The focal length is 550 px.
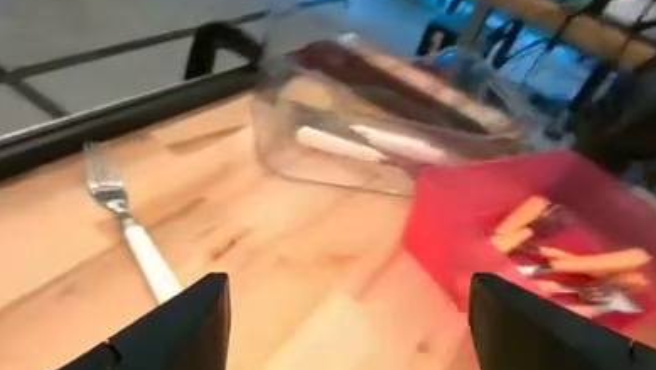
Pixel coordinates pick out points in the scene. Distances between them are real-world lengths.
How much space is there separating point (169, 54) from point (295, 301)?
2.285 meters

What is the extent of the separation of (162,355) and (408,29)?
4045 mm

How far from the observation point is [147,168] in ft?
1.434

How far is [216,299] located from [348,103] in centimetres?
58.8

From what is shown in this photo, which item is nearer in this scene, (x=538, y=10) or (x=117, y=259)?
(x=117, y=259)

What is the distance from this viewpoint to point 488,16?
6.116 feet

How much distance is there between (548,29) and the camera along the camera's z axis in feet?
5.782

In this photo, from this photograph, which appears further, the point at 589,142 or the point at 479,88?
the point at 479,88

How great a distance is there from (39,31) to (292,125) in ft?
6.989

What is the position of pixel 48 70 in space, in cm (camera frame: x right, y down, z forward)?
(-106.4, -43.6, 202.8)

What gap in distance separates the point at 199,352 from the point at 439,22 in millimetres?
2700

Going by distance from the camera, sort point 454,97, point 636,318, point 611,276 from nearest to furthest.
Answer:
1. point 636,318
2. point 611,276
3. point 454,97

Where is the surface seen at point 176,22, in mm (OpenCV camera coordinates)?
(-768, -815, 2741)

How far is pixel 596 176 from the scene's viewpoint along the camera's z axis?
585 millimetres

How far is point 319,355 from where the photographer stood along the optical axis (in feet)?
1.137

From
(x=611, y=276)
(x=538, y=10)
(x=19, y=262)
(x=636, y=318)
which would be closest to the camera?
(x=19, y=262)

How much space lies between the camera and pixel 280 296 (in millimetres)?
376

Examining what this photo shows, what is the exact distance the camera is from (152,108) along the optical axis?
489 millimetres

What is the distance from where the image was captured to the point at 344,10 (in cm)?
374.8

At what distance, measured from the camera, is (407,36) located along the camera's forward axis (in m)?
3.764

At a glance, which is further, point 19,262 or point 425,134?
point 425,134

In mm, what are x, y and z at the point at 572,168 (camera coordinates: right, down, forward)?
(261, -18, 598)

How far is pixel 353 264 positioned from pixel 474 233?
9.5 cm
